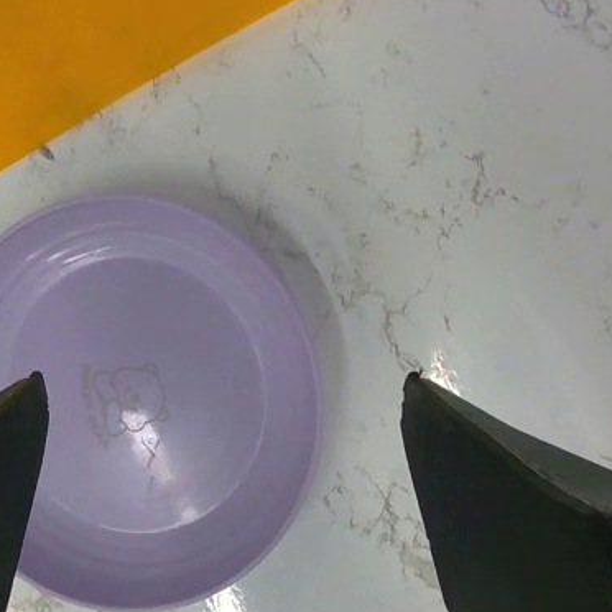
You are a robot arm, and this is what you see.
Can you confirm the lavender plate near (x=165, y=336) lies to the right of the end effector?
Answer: No
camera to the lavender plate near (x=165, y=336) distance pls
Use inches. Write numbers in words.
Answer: Thirteen inches
